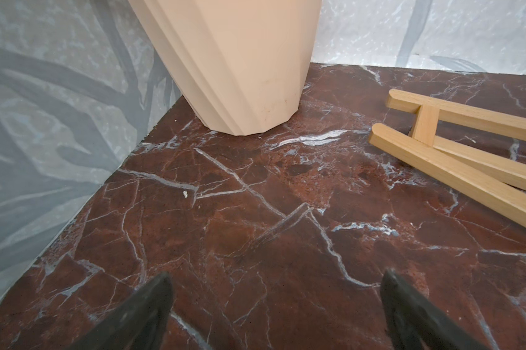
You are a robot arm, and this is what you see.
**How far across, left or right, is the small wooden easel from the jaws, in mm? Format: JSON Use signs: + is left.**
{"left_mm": -171}

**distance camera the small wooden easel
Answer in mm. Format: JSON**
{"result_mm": 178}

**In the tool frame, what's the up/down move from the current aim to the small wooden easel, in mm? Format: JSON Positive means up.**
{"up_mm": 2}

